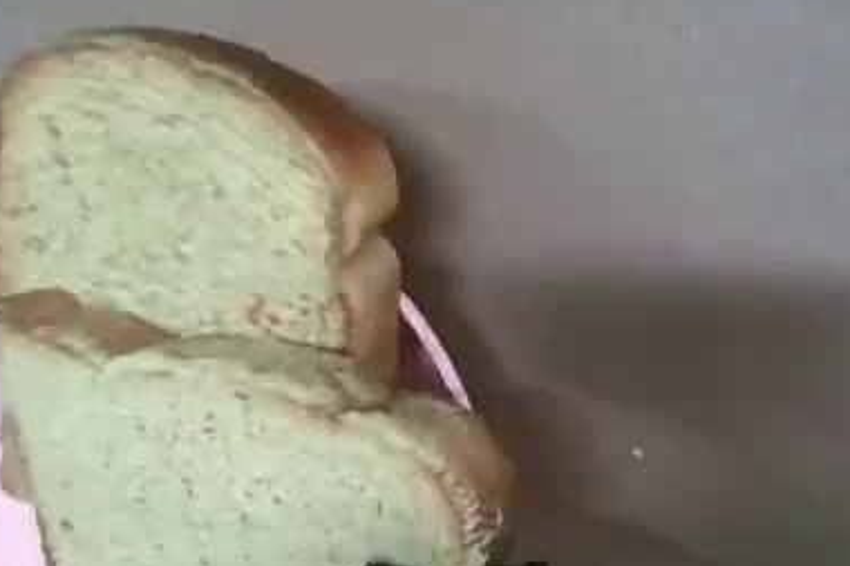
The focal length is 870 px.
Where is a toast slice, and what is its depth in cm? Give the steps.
Pixel: (177, 182)
Opposite edges: (172, 331), (233, 44)
Apparent span = √((233 - 172)² + (331 - 44)²) = 293 px
Real span ≈ 5.9 cm
Depth = focal length · real span / apparent span = 870 · 5.9 / 293 = 17.5 cm
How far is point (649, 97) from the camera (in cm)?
20.3
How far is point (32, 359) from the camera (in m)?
0.172
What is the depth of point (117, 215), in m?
0.177
